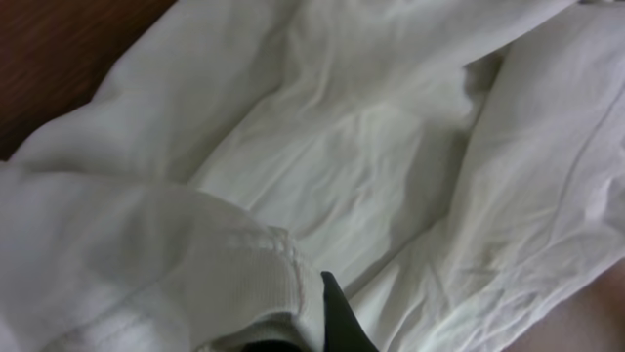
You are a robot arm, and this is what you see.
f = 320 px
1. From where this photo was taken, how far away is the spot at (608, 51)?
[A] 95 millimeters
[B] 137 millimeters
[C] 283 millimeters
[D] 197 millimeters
B
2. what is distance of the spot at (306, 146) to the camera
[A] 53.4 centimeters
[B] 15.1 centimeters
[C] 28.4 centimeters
B
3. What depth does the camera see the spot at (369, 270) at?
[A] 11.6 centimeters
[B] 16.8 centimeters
B
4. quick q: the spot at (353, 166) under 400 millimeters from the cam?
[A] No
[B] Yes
B
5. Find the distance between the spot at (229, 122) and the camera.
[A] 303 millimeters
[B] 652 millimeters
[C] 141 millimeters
C
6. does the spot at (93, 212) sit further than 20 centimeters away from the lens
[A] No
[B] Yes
A
